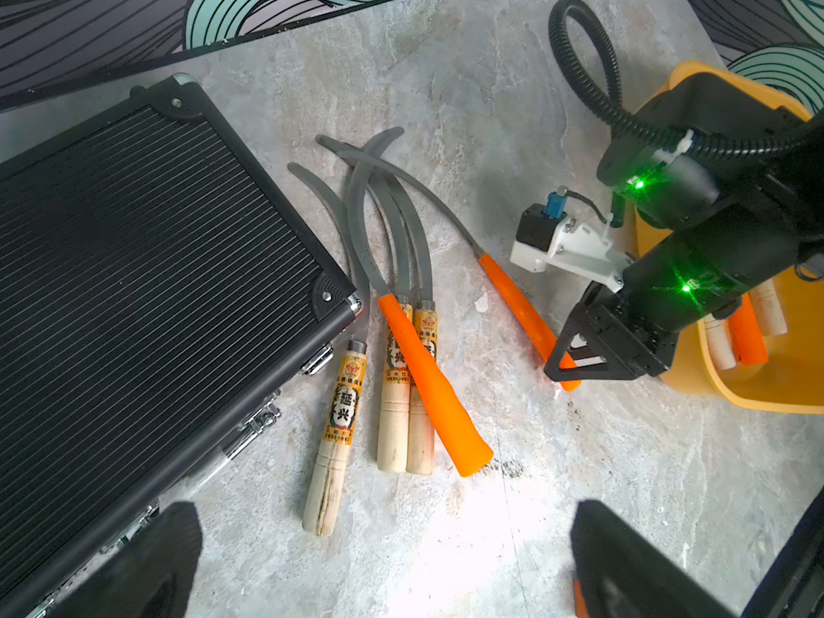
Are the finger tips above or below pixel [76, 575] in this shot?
Above.
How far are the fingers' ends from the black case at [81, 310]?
22.6 cm.
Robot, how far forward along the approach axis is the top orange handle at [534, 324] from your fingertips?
25.6 cm.
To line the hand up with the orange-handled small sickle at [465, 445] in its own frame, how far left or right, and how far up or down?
6.2 cm to the right; 13.9 cm down.
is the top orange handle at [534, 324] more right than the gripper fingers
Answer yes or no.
Yes.
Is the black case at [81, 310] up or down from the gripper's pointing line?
Down.
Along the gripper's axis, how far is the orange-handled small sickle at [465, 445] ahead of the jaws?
15.1 cm.
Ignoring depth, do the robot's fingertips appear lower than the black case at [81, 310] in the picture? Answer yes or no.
Yes.
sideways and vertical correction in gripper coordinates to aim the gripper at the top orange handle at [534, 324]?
14.5 cm to the right; 10.1 cm down.
